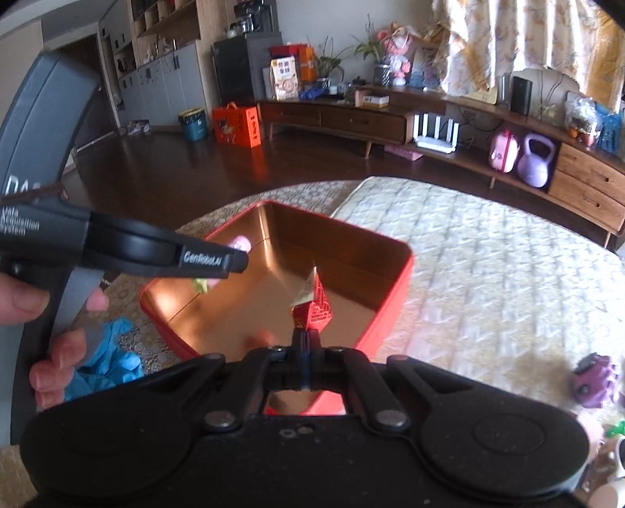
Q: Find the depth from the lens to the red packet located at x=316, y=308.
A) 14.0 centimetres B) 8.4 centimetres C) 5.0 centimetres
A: A
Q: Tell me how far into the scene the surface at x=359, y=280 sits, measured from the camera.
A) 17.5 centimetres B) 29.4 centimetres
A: B
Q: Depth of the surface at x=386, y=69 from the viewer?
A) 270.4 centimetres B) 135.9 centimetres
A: B
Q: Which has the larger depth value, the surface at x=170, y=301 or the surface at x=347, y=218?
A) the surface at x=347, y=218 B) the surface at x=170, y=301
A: A
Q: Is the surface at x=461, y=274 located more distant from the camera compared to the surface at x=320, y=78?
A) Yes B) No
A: B
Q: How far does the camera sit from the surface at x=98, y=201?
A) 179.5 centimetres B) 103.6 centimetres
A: A
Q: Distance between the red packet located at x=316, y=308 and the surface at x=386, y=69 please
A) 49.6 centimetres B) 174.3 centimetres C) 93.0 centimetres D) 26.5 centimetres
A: B
